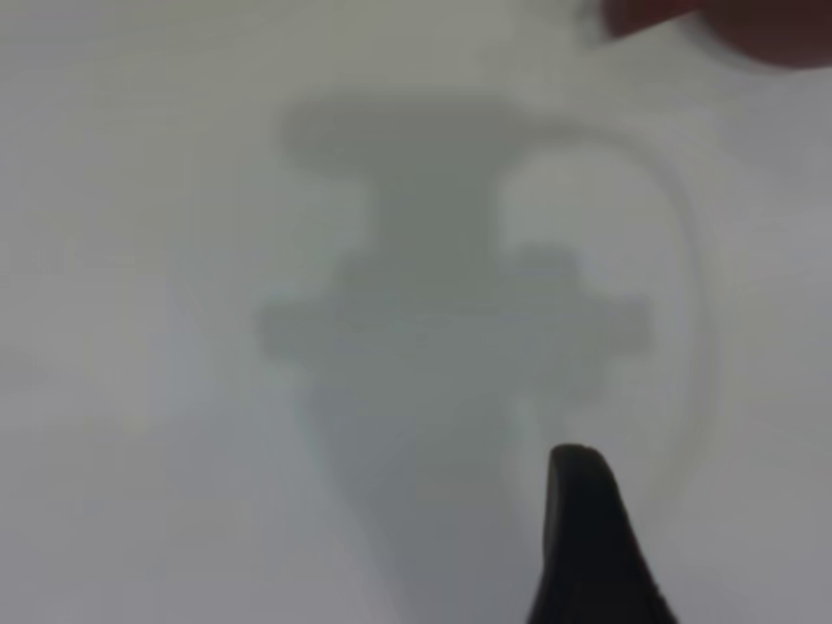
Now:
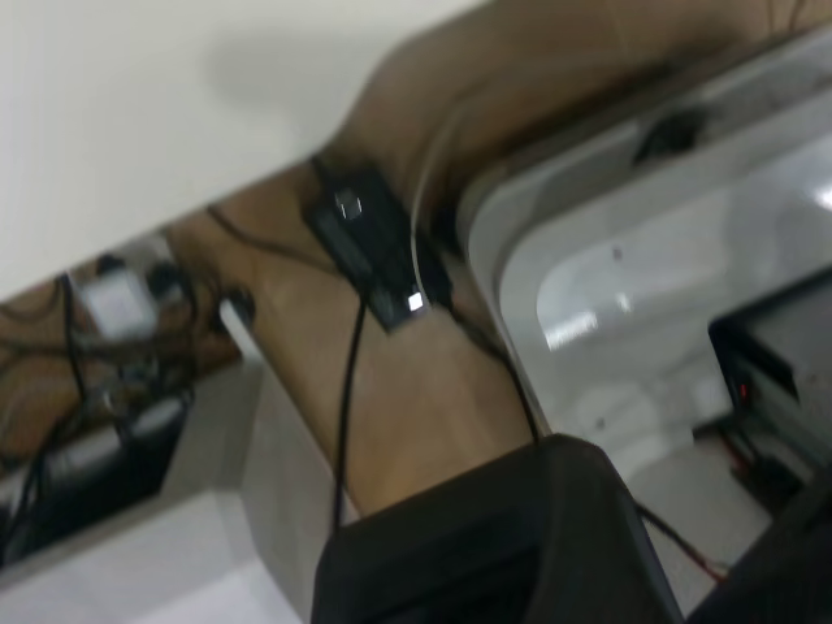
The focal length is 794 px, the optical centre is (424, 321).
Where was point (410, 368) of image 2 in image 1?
out of view
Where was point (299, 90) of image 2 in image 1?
out of view
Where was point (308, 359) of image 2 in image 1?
out of view
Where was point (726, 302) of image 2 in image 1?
out of view
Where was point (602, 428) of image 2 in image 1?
out of view
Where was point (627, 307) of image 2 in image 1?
out of view
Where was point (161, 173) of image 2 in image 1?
out of view
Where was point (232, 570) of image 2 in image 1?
out of view
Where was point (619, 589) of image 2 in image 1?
on the gripper
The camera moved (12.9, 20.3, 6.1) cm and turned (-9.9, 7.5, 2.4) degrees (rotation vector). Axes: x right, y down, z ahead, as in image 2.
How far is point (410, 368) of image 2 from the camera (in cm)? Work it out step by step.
Match in image 1: out of view, so can't triangulate
Estimated depth ≈ 60.3 cm
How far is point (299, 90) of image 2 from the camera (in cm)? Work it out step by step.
Match in image 1: out of view, so can't triangulate
Estimated depth ≈ 33.2 cm
